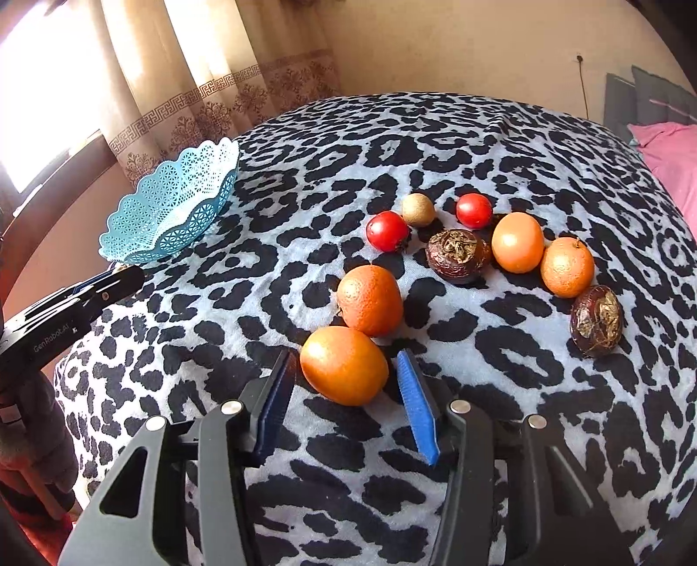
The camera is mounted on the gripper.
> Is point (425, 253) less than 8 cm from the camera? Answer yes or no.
No
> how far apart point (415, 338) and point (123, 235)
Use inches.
Somewhere around 14.6 in.
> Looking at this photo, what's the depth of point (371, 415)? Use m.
Approximately 0.124 m.
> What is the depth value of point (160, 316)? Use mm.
200 mm from the camera.
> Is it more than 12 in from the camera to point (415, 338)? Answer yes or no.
No
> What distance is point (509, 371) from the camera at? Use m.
Maybe 0.121 m.
